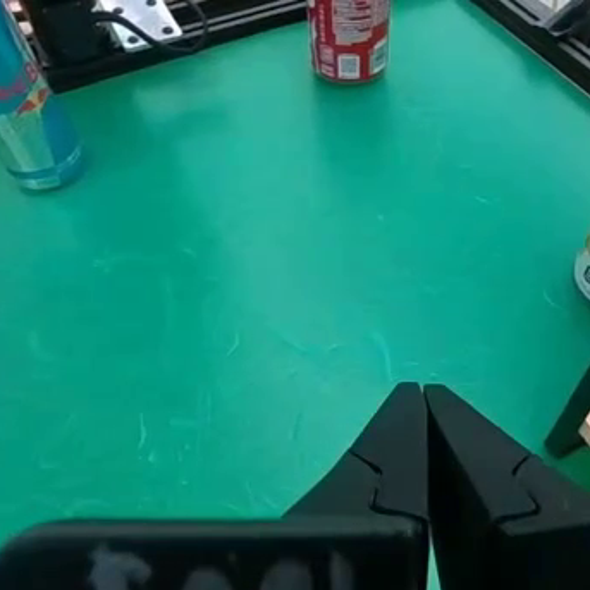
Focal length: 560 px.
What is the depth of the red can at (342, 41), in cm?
44.8
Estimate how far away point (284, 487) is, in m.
0.273
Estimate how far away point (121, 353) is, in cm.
32.2
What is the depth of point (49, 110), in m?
0.369
